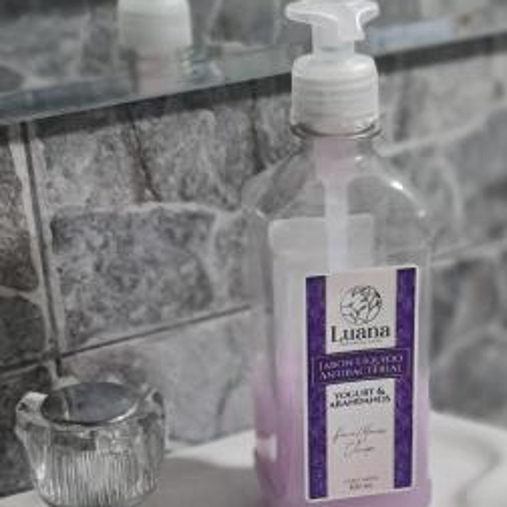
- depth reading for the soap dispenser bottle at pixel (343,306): 33.3 inches
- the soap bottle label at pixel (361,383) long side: 3.4 inches
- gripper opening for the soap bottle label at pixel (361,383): 1.6 inches
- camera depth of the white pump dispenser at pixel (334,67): 32.3 inches
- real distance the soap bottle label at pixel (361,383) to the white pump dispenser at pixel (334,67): 4.8 inches
